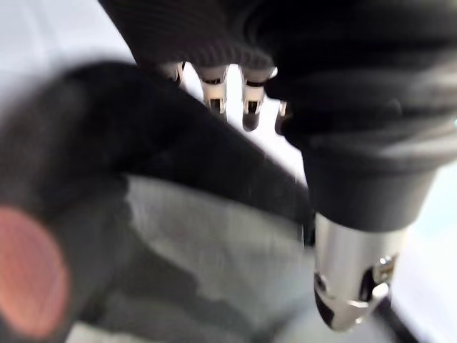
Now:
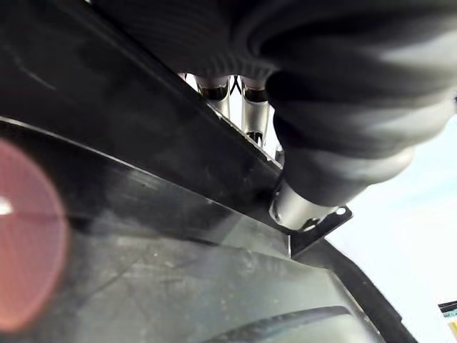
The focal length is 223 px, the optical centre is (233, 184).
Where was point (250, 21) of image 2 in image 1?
on the gripper
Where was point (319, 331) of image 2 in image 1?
out of view
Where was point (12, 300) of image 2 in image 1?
out of view
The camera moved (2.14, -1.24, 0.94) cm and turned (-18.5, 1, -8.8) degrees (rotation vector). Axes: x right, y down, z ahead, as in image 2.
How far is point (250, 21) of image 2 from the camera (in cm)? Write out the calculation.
Match in image 1: it moves with the camera, so can't triangulate
Depth ≈ 5.2 cm
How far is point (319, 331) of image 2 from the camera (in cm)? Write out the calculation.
Match in image 1: out of view, so can't triangulate
Depth ≈ 13.0 cm
